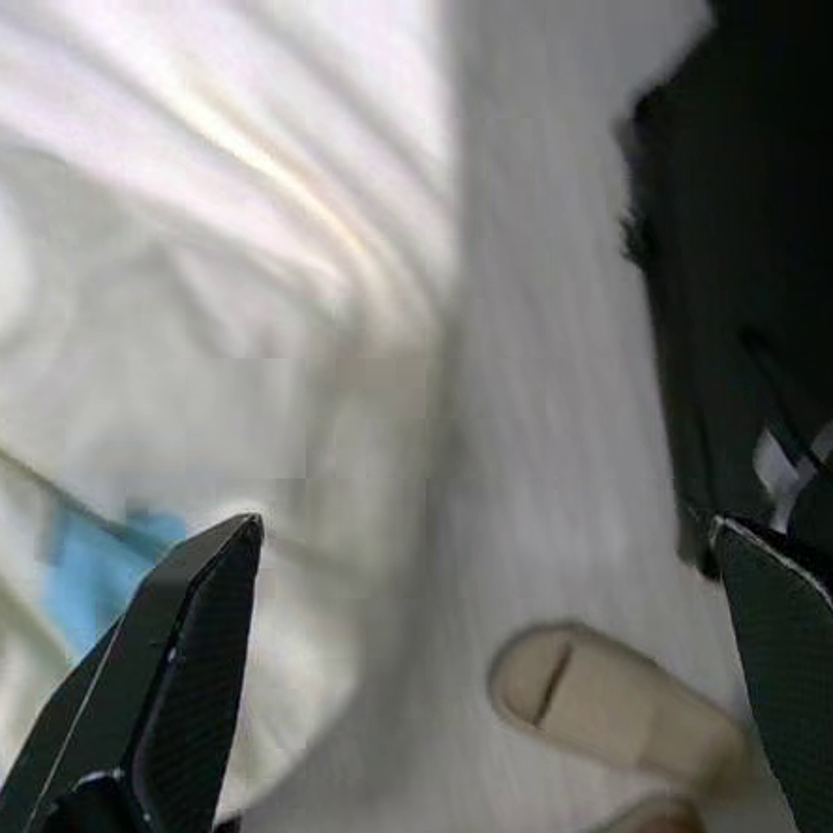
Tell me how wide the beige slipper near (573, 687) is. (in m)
0.102
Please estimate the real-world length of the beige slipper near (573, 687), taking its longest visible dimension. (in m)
0.260
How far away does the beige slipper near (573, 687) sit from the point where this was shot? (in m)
0.682
